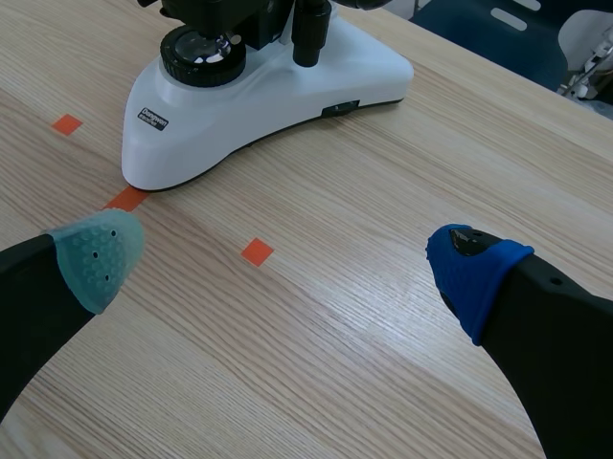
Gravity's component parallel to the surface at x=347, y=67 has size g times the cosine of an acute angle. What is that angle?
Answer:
72 deg
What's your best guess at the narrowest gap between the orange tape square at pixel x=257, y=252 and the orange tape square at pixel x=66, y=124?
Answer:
196mm
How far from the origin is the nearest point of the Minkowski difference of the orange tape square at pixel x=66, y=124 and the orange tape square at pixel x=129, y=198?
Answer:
83mm
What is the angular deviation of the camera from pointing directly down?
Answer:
29 deg
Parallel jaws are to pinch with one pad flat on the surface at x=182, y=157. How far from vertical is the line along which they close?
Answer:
77 deg
